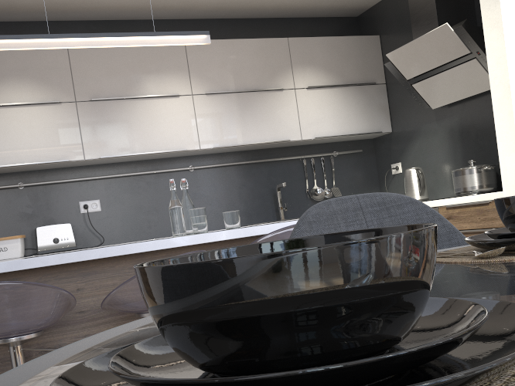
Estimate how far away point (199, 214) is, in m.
3.06
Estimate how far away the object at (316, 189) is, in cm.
570.4
